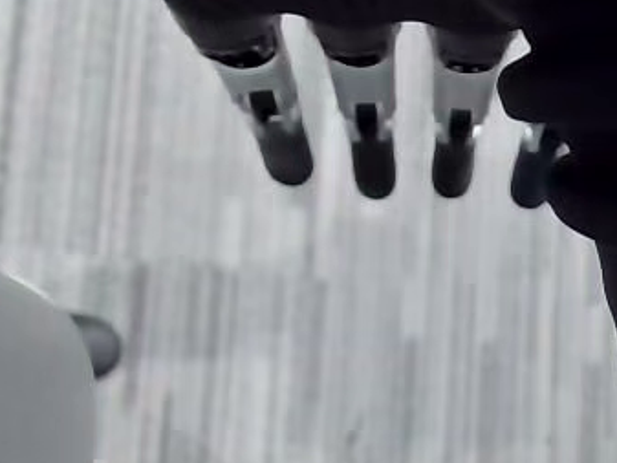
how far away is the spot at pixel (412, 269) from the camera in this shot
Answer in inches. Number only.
27.7

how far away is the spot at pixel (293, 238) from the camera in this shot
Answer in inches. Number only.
26.4

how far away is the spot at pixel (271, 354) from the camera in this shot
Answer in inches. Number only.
25.3

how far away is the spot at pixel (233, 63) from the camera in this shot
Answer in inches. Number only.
5.4

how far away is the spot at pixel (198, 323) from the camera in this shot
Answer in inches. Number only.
24.7

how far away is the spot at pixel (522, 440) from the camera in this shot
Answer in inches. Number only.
28.1

